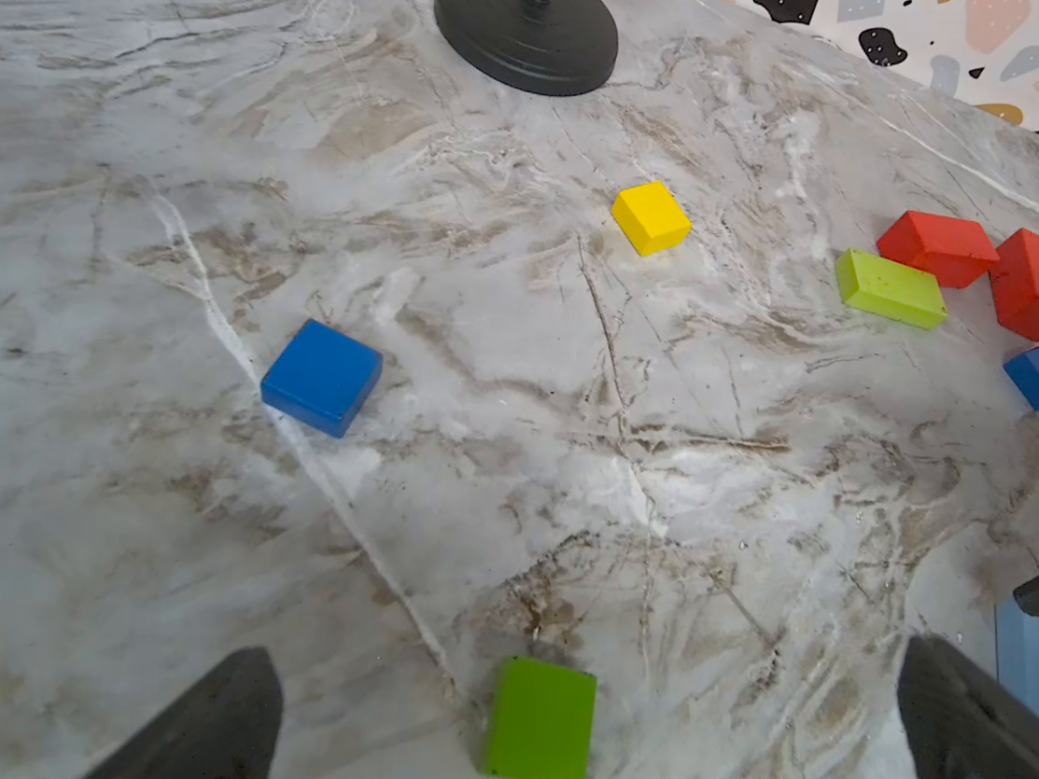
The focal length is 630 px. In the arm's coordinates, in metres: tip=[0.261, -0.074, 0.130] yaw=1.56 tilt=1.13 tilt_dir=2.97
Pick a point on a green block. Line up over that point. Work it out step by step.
Green block: at (540, 747)
Where the gripper would land: (449, 761)
Offset right in the picture ≈ 0.023 m
Offset up in the picture ≈ 0.003 m
Picture right, in the arm's axes = (cos(yaw), sin(yaw)) = (cos(1.56), sin(1.56)) = (0.011, 1.000)
Picture up, in the arm's axes = (-sin(yaw), cos(yaw)) = (-1.000, 0.011)
Move = offset right × picture right + offset up × picture up = 0.023 × (0.011, 1.000) + 0.003 × (-1.000, 0.011) = (-0.003, 0.023) m
Target = tip + move = (0.261, -0.074) + (-0.003, 0.023) = (0.258, -0.051) m
Distance to move = √((-0.003)² + 0.023²) = 0.023 m
Lined up before the move (within 0.02 m)? 0.023 ≥ 0.02, so no
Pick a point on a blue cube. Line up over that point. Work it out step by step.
Blue cube: at (321, 378)
Where the gripper would land: (449, 761)
Offset right in the picture ≈ -0.061 m
Offset up in the picture ≈ 0.104 m
Picture right, in the arm's axes = (cos(yaw), sin(yaw)) = (cos(1.56), sin(1.56)) = (0.011, 1.000)
Picture up, in the arm's axes = (-sin(yaw), cos(yaw)) = (-1.000, 0.011)
Move = offset right × picture right + offset up × picture up = -0.061 × (0.011, 1.000) + 0.104 × (-1.000, 0.011) = (-0.105, -0.060) m
Target = tip + move = (0.261, -0.074) + (-0.105, -0.060) = (0.156, -0.134) m
Distance to move = √((-0.105)² + (-0.060)²) = 0.121 m
Lined up before the move (within 0.02 m)? 0.121 ≥ 0.02, so no
